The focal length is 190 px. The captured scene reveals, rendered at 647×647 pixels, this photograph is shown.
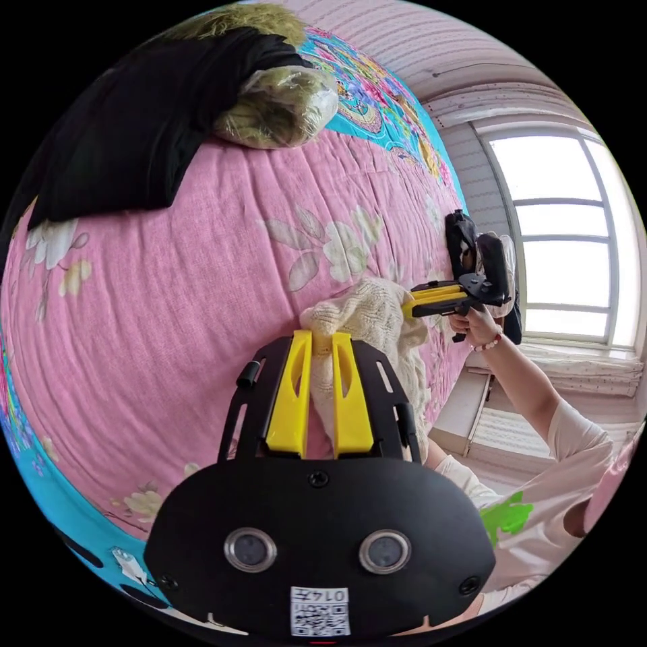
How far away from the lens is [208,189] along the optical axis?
14.0cm

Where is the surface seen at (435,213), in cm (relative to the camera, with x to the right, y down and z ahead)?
(35.9, -37.7, 48.8)

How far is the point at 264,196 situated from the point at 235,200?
3.5 centimetres

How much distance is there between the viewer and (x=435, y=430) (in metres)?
1.353

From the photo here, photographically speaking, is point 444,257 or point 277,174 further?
point 444,257

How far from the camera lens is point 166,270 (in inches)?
4.97

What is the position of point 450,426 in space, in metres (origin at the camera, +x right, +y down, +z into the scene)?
(1.079, 0.835, 1.287)

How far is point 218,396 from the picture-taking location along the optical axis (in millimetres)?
163

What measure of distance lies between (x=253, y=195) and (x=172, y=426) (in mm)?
255

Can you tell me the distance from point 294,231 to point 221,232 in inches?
3.32

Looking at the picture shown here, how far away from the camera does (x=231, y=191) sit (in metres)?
0.155

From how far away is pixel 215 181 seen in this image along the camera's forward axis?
0.467ft

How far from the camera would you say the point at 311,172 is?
21.3cm

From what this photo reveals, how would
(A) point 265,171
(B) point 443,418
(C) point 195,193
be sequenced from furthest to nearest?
(B) point 443,418 > (A) point 265,171 > (C) point 195,193

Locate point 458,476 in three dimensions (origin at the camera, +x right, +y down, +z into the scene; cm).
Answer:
(50.1, 55.1, 46.8)

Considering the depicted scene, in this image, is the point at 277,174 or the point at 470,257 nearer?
the point at 277,174

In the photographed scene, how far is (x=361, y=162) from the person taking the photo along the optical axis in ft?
0.889

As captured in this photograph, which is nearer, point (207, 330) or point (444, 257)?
point (207, 330)

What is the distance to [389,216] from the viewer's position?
32.6 cm

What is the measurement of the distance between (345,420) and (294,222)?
0.709ft

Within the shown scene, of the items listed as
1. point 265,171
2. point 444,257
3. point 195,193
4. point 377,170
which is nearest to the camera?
point 195,193

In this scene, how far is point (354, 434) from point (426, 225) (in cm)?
56.7

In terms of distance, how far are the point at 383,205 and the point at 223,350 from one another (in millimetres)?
370
